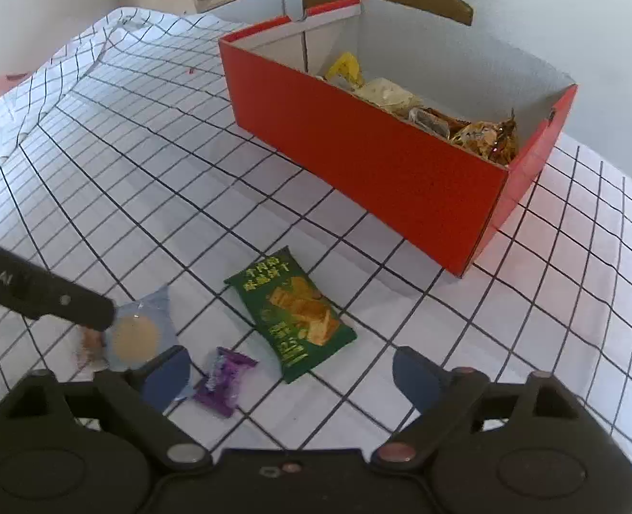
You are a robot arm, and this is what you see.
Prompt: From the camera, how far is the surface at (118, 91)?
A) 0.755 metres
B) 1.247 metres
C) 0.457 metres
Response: C

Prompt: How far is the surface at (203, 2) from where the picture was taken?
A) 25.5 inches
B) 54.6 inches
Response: A

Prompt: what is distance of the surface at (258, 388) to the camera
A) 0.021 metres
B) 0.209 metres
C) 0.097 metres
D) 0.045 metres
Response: B

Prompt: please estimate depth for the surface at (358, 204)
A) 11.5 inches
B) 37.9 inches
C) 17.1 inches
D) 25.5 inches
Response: A

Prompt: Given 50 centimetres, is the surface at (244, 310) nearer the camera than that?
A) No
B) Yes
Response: B

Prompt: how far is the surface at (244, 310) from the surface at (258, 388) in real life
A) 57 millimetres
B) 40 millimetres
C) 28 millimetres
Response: A

